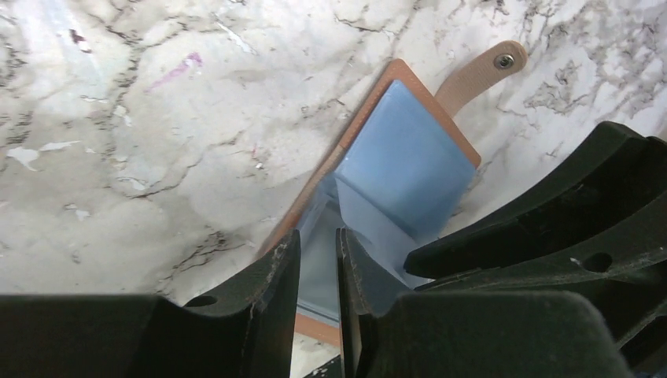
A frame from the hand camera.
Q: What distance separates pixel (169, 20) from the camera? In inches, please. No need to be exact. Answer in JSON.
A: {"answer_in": 5}
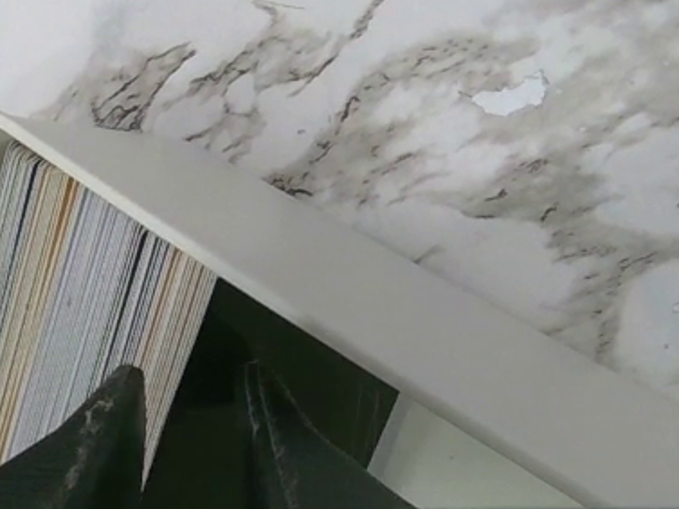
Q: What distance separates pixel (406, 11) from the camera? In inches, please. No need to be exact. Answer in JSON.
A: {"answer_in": 8}
